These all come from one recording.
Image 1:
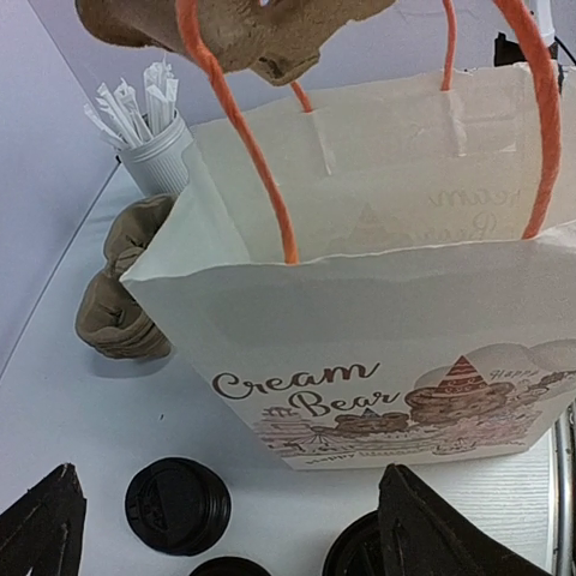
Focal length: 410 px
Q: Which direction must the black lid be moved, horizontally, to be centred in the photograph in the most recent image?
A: Right
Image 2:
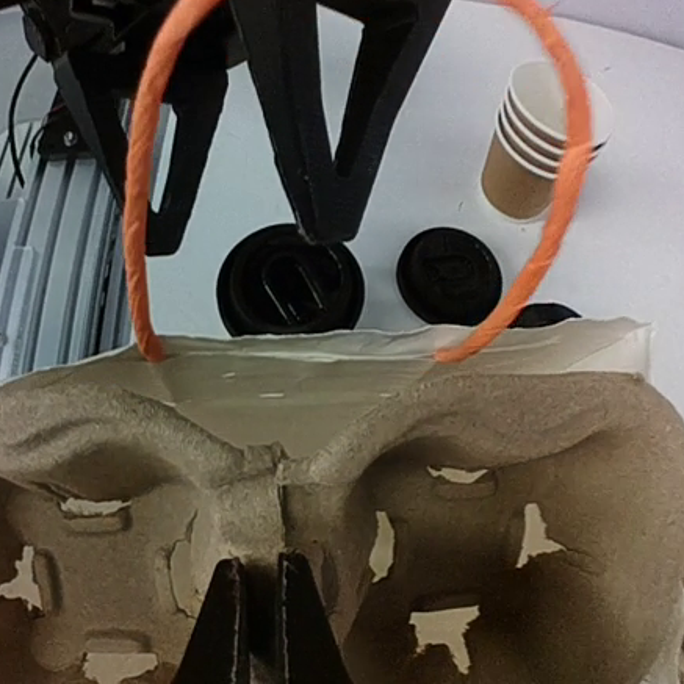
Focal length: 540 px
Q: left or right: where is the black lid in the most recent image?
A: Right
